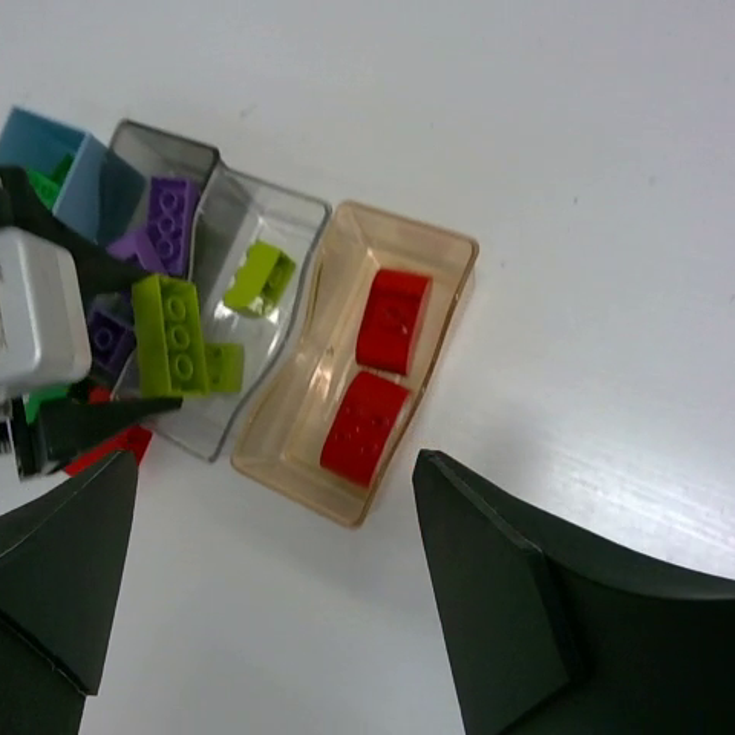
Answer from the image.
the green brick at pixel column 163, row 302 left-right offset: 6 cm to the left
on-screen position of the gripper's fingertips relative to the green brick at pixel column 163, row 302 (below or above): below
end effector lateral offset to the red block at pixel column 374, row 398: 5 cm to the right
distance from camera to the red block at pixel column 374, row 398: 33 cm
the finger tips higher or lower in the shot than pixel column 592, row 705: higher
